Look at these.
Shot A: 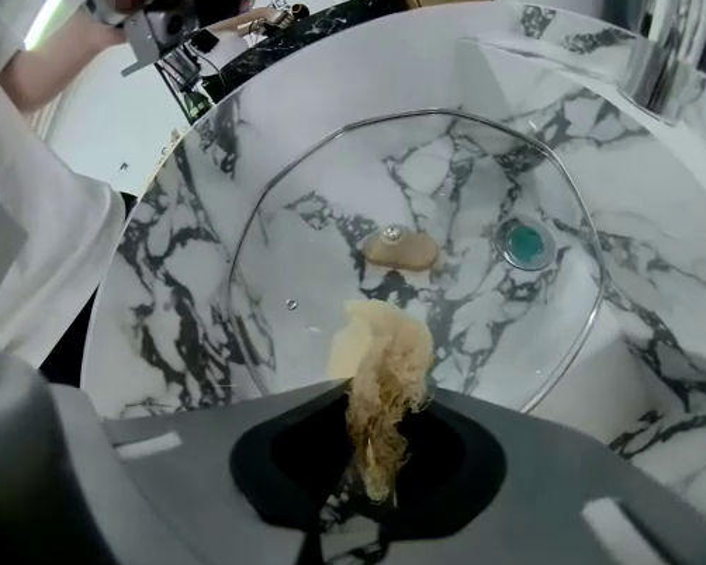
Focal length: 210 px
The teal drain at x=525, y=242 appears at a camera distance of six inches.
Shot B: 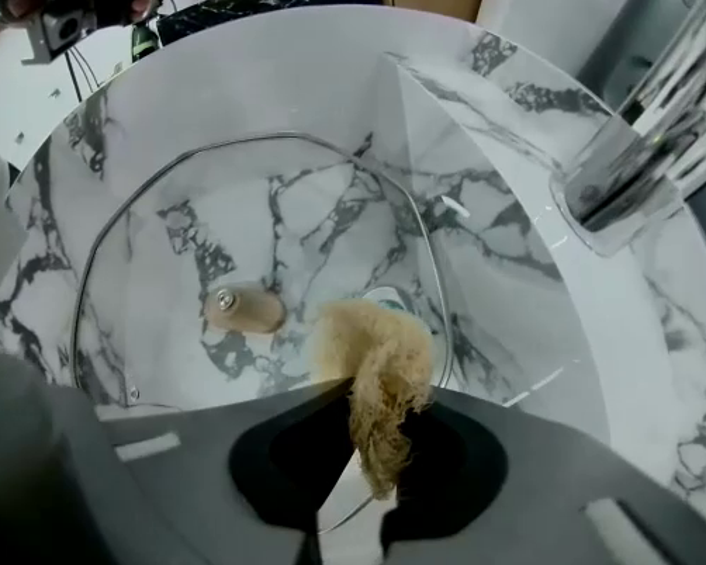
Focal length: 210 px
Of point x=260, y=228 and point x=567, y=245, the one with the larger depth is point x=260, y=228.
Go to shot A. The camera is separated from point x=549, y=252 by six inches.
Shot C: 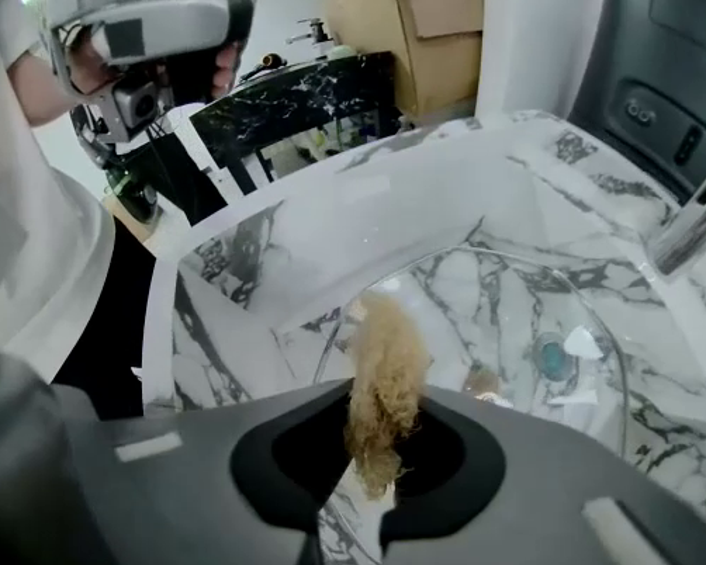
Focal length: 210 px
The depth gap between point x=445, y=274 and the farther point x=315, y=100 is six inches.
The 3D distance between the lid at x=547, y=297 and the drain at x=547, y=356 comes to three inches.
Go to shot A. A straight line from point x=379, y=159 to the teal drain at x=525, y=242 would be nine inches long.
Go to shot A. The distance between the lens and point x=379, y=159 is eleven inches.
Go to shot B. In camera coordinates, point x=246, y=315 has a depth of six inches.
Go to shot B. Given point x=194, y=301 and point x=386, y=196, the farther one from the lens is point x=386, y=196.
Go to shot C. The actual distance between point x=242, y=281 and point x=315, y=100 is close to nineteen inches.
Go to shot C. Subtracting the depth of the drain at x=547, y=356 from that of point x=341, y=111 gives eleven inches.
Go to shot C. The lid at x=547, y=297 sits eight inches from the camera.
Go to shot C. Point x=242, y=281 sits seven inches from the camera.
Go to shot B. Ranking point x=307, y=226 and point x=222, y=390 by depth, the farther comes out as point x=307, y=226.
